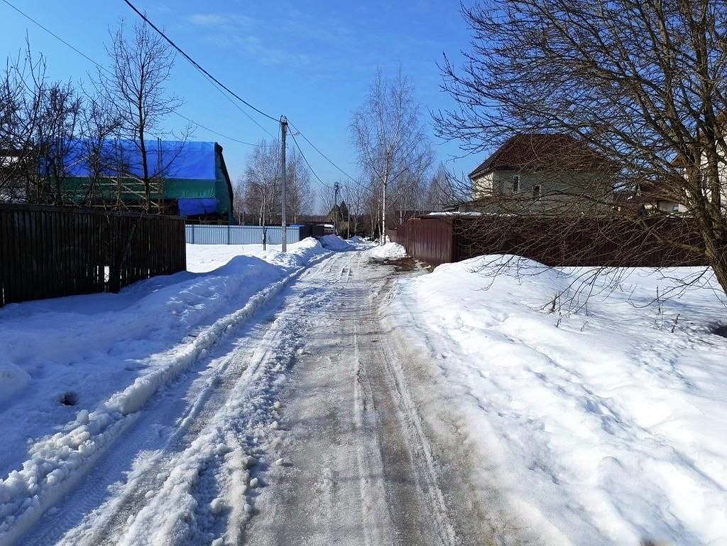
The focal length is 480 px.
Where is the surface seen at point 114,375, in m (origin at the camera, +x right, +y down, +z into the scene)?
(-2.58, 1.06, 4.98)

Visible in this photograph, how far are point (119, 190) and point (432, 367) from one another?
39.6 ft

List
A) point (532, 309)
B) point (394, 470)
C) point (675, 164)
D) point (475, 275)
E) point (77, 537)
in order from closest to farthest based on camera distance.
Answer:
1. point (77, 537)
2. point (394, 470)
3. point (675, 164)
4. point (532, 309)
5. point (475, 275)

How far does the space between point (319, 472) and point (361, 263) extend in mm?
19323

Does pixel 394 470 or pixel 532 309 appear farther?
pixel 532 309

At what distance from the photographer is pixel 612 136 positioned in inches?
241

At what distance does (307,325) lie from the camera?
834cm

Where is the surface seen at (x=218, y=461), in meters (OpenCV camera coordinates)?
(-1.07, 1.39, 3.55)

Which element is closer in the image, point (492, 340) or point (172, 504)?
point (172, 504)

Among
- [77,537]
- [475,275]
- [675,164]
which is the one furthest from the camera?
[475,275]

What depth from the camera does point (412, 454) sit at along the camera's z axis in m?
3.80

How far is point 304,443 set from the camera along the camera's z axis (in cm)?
394

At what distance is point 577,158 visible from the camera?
6.33 m

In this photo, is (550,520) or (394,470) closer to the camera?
(550,520)

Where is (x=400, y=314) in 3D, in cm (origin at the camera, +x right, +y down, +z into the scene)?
(72, 80, 931)

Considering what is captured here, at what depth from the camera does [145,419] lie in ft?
13.9

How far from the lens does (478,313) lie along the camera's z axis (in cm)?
830

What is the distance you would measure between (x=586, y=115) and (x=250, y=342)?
5.49 m

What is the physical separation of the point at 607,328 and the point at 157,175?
45.0 ft

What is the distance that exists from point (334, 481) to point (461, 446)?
3.74ft

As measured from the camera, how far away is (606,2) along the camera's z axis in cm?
586

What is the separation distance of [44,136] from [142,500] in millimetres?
10325

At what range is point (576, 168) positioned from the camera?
6.48 meters
